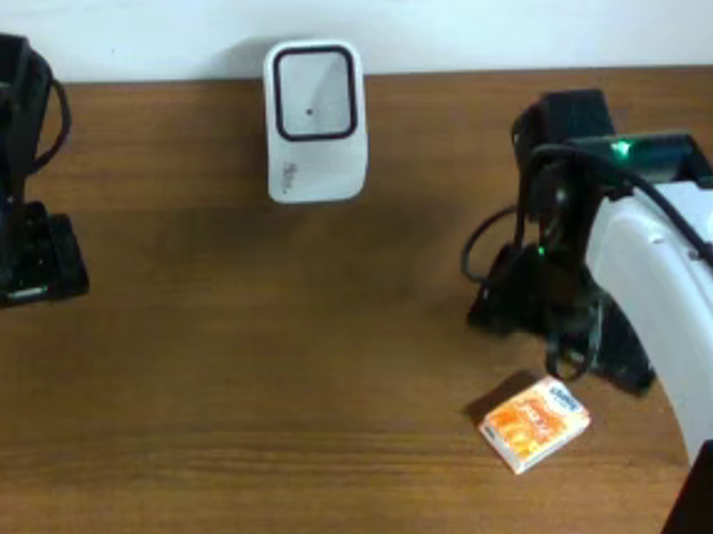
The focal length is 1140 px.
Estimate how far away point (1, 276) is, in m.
0.779
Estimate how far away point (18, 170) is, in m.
0.662
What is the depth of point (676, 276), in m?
0.571
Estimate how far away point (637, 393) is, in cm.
79.5
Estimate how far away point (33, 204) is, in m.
0.817
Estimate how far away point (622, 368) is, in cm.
78.1
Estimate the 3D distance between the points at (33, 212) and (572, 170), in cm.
37.4
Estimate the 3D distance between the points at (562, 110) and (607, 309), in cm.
13.4
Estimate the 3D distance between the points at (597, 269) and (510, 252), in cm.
21.7
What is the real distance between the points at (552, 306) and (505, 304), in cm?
5.9
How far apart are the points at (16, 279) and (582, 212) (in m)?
0.381
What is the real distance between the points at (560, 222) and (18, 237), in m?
0.342
